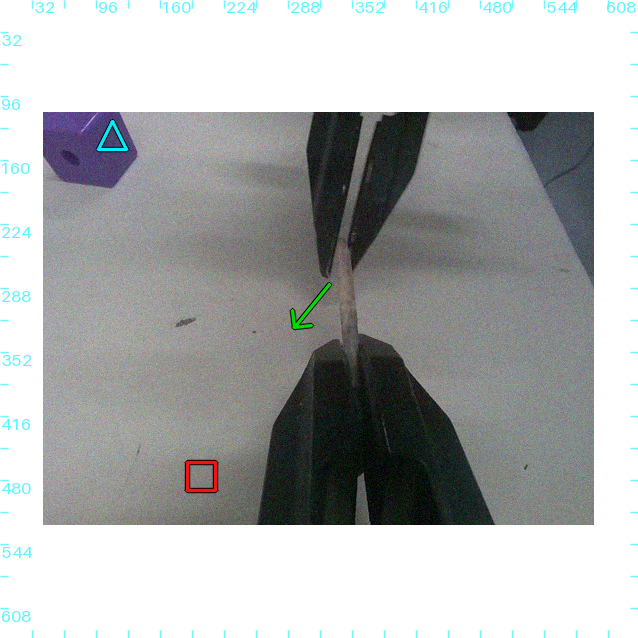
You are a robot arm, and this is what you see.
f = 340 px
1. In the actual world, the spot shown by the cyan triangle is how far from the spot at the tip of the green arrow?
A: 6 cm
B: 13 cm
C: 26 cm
B
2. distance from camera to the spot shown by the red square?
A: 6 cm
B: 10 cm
B
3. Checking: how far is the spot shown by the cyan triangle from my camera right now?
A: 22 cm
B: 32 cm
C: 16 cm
C
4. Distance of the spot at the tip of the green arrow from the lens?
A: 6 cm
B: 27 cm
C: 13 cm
C
